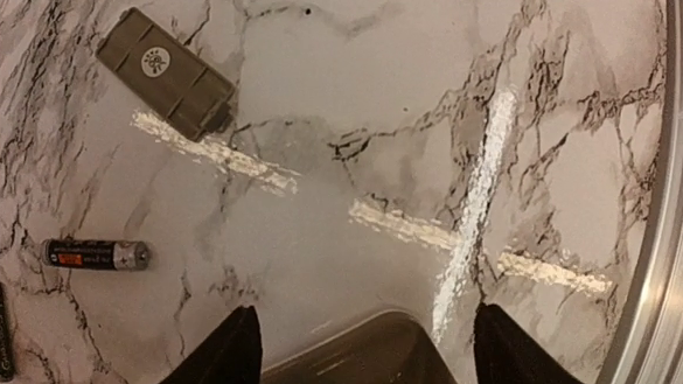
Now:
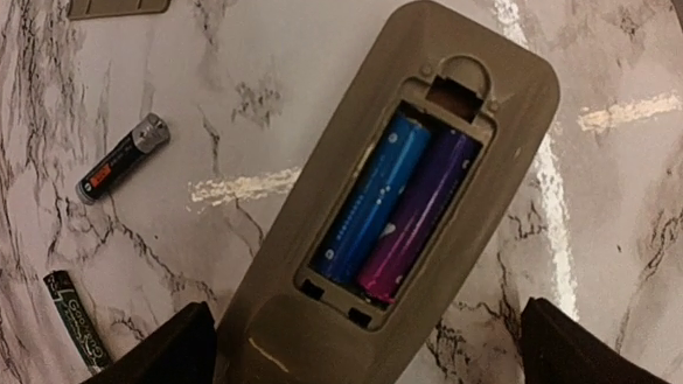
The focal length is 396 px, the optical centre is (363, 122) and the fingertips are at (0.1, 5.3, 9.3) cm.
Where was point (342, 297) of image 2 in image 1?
out of view
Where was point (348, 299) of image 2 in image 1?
out of view
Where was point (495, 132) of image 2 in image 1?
out of view
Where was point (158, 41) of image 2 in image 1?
[173, 167]
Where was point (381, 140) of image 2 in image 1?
out of view
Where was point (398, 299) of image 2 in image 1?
out of view
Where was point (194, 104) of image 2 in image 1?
[181, 253]
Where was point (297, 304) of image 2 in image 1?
out of view
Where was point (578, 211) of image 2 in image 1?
out of view
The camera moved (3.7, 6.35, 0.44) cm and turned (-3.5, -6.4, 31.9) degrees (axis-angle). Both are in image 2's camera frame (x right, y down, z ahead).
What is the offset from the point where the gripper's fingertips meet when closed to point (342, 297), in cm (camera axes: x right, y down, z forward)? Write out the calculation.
In image 1: out of view, so can't triangulate
Depth by eye ≈ 8.6 cm
Right of the camera ≈ -0.5 cm
Down from the camera ≈ 4.0 cm
Offset = (right, down, depth) − fingertips = (-0.5, 4.0, 8.6) − (0.1, 5.3, 9.3) = (-0.6, -1.3, -0.7) cm
Between the fingers? maybe
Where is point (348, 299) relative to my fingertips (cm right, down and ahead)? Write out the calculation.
In image 1: out of view, so can't triangulate
Depth by eye ≈ 8.5 cm
Right of the camera ≈ -0.3 cm
Down from the camera ≈ 4.1 cm
Offset = (right, down, depth) − fingertips = (-0.3, 4.1, 8.5) − (0.1, 5.3, 9.3) = (-0.4, -1.2, -0.8) cm
Between the fingers? maybe
